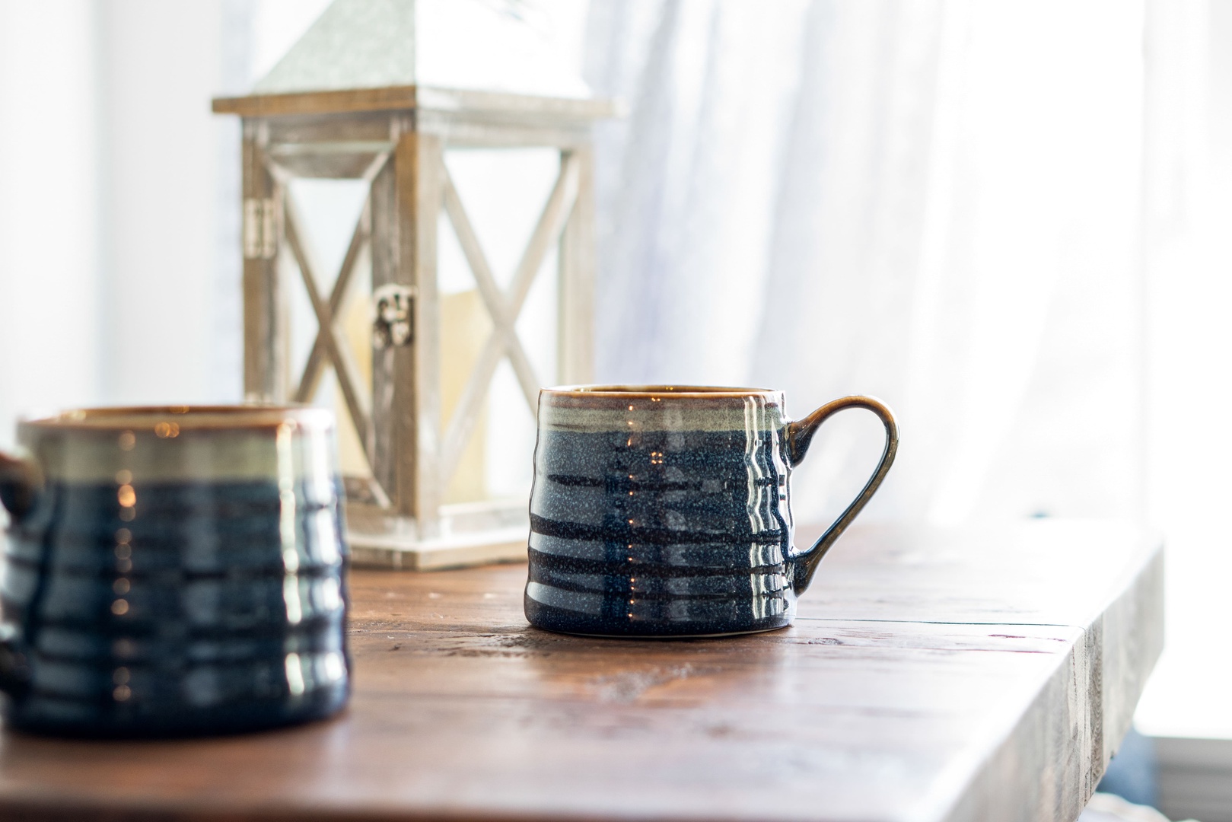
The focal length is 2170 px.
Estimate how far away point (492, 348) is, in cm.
104.1
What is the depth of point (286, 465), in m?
0.723
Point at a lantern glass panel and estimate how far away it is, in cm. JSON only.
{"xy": [465, 310], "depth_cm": 104.1}
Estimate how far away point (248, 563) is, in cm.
71.4
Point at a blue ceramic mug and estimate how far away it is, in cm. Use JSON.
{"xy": [672, 508], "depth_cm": 82.7}
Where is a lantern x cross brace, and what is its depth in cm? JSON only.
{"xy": [501, 304], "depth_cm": 104.9}
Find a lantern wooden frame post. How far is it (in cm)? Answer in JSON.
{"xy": [409, 275], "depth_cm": 102.1}
